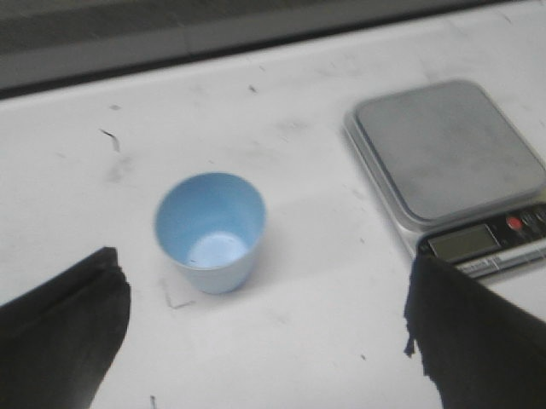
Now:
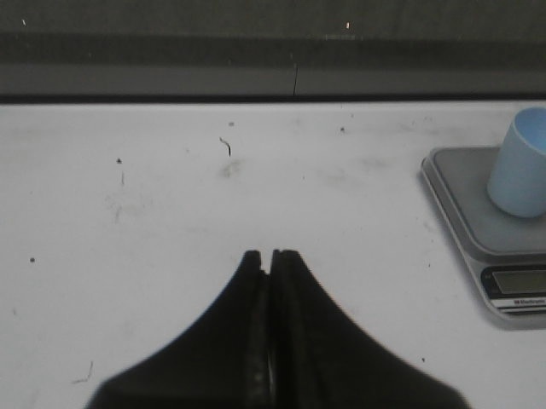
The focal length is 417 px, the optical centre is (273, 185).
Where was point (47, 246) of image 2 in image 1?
out of view
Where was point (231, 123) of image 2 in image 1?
[115, 107]
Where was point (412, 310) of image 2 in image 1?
[349, 300]
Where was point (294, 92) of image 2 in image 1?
[188, 51]
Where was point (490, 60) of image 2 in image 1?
out of view
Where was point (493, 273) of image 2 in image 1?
[429, 242]
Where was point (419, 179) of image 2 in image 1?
[343, 136]
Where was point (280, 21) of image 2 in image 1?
out of view
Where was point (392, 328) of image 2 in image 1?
[330, 328]
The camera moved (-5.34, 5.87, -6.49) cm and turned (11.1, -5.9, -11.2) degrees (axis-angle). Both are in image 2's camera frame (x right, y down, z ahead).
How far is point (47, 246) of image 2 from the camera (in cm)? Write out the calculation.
Match in image 1: out of view, so can't triangulate
Depth by eye ≈ 39.4 cm
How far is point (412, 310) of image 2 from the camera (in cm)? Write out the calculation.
Match in image 1: (349, 300)
Lens distortion: small
Without the rotation = (349, 300) rotated by (-11.1, 5.9, 11.2) degrees = (367, 415)
Shift in y = 415 − 310 = 105 px
Pixels from centre = 415 − 185 = 230 px
Depth = (focal length × move down − pixels from centre × move ahead) / shift = (417 × 5.87 − 230 × (-6.49)) / 105 = (2447.79 − (-1492.7)) / 105 = 3940.49 / 105 = 37.5 cm
